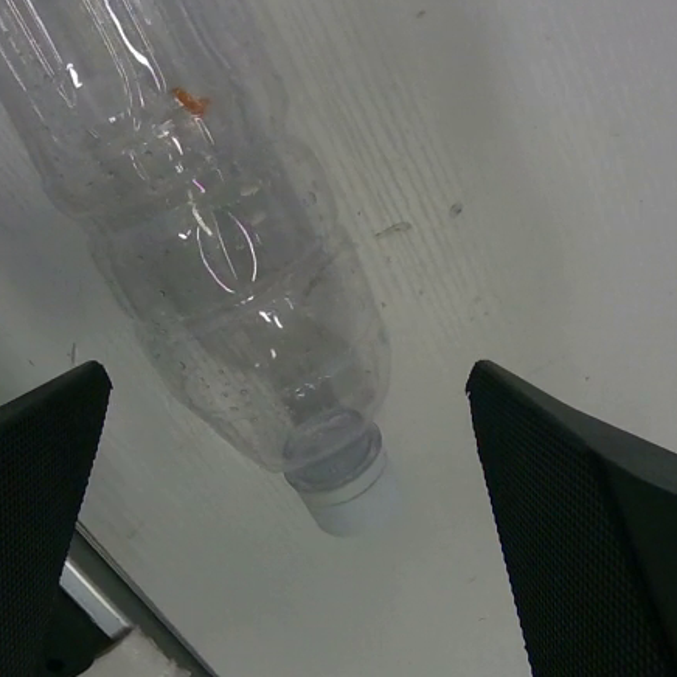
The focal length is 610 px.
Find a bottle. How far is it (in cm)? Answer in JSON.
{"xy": [118, 47], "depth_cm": 16.9}
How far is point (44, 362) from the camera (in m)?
0.195
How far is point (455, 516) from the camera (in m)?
0.240
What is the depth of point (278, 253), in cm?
18.1
